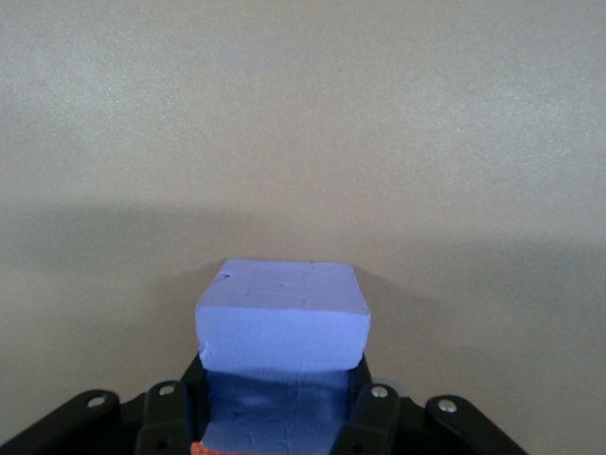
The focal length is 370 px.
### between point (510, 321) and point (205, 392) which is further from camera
I'd go with point (510, 321).

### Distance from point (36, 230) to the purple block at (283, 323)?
I'd say 5.6 inches.

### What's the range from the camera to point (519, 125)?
6.5 inches.

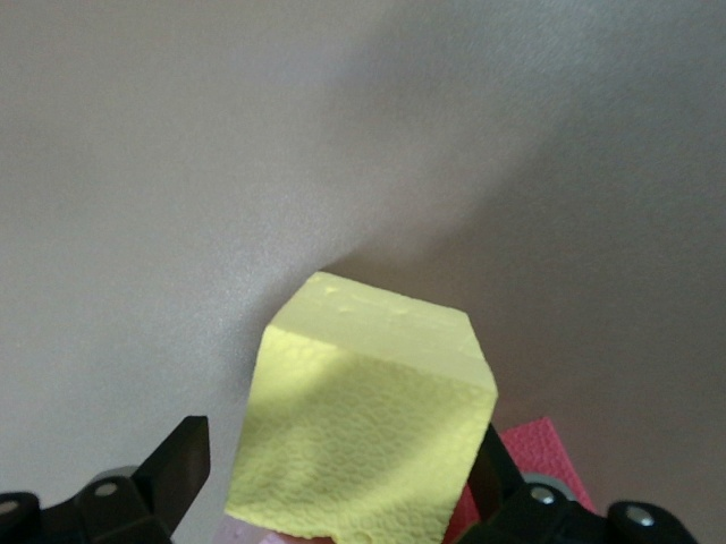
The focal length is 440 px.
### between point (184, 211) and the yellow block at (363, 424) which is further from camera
I'd go with point (184, 211).

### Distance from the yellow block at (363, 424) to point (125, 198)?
I'd say 5.1 inches.

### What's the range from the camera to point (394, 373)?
4.2 inches.

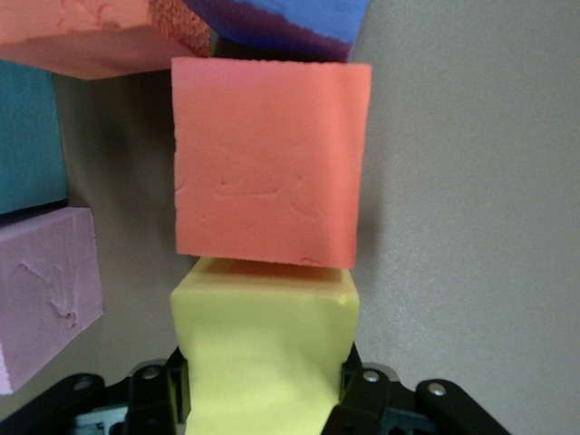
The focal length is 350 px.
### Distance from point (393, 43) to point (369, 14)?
I'd say 0.6 inches.

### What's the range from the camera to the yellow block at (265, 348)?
4.8 inches.

